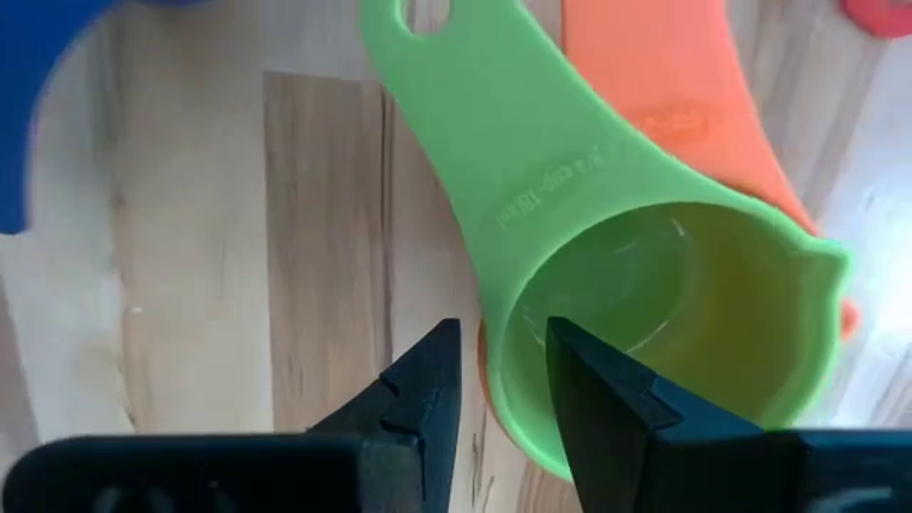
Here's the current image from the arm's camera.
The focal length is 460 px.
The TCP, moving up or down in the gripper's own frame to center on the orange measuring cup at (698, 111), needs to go 5.0 cm up.
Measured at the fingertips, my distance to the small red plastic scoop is 14.3 cm.
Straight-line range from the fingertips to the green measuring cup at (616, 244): 5.0 cm.
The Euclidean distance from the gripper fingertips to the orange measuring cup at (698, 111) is 6.5 cm.
